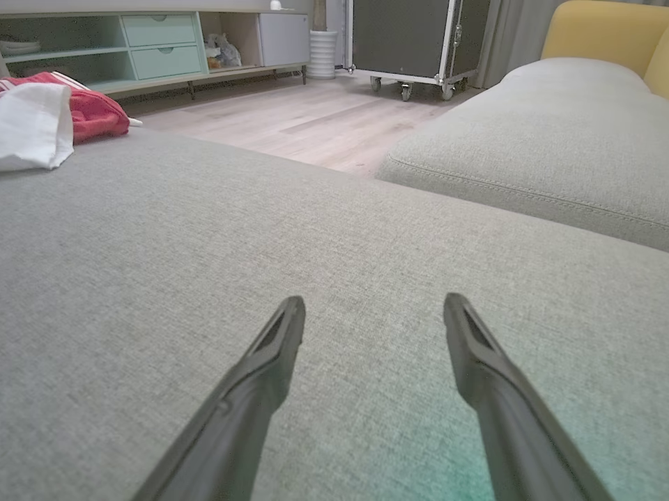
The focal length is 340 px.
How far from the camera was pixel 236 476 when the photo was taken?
0.204 feet

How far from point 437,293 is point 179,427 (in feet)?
0.38

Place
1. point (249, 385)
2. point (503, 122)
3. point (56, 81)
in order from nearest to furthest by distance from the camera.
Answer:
point (249, 385)
point (56, 81)
point (503, 122)

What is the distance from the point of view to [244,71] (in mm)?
2454

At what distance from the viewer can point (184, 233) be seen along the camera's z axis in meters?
0.21

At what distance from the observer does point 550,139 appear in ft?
1.54

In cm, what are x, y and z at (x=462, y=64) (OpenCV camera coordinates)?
(93.5, -136.2, 252.1)

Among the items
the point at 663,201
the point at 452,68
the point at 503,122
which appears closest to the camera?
the point at 663,201

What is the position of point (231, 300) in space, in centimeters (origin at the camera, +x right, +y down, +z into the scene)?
(-4.6, 2.3, 15.9)

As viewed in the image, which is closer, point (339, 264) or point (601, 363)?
point (601, 363)

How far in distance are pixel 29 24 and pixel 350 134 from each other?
1572mm

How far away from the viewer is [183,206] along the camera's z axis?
242 millimetres

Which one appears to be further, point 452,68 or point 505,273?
point 452,68

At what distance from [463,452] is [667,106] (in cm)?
114.7

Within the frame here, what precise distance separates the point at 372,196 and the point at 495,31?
3.49 metres

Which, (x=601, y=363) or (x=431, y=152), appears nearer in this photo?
(x=601, y=363)

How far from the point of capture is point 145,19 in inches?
74.02

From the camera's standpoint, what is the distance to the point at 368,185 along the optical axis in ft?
0.95

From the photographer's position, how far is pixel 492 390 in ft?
0.22

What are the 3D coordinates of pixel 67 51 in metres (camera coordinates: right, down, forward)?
(-1.232, -0.921, 1.730)

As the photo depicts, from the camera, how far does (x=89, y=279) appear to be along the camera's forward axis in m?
0.18

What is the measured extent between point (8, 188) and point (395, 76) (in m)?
2.56

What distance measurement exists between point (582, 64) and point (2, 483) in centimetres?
215.1
